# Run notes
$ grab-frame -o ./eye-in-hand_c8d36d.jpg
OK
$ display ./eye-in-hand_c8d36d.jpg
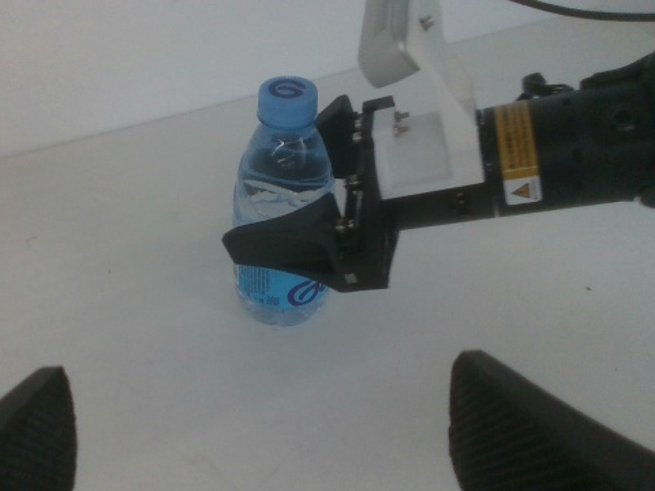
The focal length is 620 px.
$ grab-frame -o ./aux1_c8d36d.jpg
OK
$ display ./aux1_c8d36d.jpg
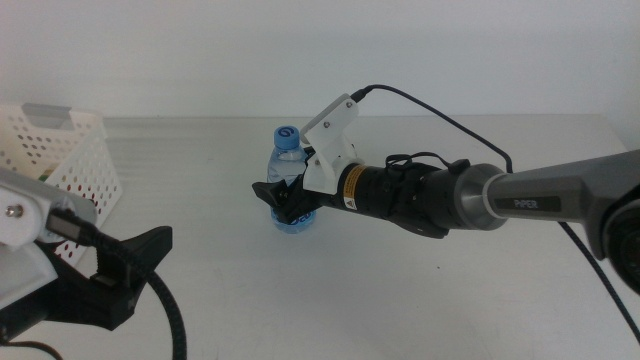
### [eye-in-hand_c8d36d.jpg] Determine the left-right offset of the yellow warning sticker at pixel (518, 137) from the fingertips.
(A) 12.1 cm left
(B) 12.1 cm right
B

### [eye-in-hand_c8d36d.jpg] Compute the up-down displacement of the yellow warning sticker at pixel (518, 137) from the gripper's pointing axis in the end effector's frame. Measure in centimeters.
1.6 cm up

